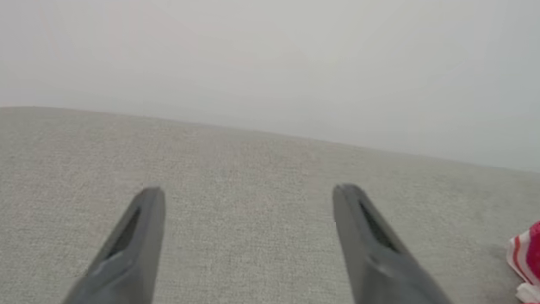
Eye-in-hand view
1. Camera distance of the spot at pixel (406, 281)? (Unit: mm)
about 75 mm
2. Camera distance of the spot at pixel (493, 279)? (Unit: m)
about 0.323 m
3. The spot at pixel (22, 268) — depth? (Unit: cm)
about 26.7 cm
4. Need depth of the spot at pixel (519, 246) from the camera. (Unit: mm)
about 329 mm
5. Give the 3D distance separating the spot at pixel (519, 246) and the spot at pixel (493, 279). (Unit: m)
about 0.033 m
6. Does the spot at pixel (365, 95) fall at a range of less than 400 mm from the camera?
nope
